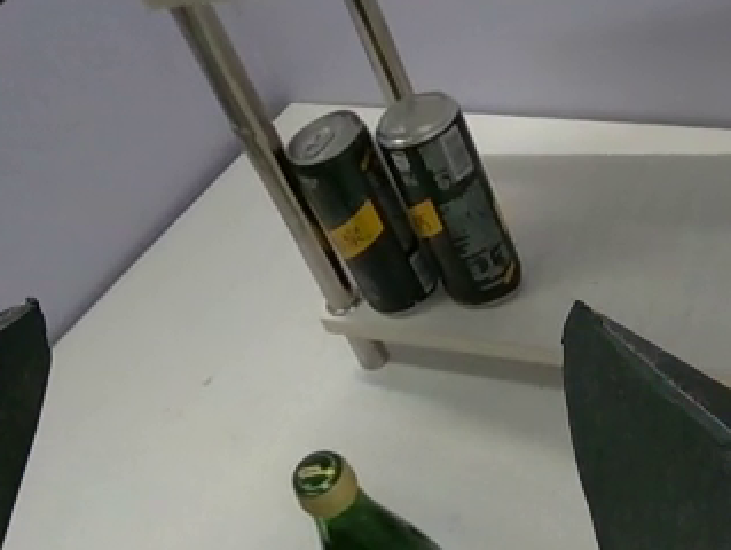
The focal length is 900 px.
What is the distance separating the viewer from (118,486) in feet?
2.397

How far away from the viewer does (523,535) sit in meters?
0.568

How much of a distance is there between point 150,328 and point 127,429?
0.408 ft

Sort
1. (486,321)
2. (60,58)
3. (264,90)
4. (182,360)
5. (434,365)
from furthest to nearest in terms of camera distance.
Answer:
1. (264,90)
2. (60,58)
3. (182,360)
4. (434,365)
5. (486,321)

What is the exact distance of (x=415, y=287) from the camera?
0.635 metres

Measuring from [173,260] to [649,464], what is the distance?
866 mm

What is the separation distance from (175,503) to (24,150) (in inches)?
15.12

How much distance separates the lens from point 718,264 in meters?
0.579

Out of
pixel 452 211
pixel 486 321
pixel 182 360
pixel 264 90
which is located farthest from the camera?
pixel 264 90

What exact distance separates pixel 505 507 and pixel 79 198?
1.815ft

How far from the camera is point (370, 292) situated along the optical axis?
0.638 meters

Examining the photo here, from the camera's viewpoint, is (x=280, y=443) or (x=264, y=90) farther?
(x=264, y=90)

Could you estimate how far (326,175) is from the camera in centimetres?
56.9

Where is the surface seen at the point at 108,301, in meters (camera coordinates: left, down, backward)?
(0.268, 0.027, -0.932)

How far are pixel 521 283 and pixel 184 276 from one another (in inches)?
16.06

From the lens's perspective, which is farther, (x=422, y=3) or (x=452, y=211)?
(x=422, y=3)

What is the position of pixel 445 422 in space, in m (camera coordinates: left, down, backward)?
(-0.056, 0.105, -0.652)

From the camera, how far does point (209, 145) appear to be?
1.036m

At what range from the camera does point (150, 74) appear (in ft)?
3.135

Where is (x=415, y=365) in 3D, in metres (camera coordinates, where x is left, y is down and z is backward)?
(-0.038, 0.069, -0.705)

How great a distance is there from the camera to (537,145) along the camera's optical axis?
85.1 centimetres

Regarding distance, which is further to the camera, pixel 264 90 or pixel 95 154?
pixel 264 90
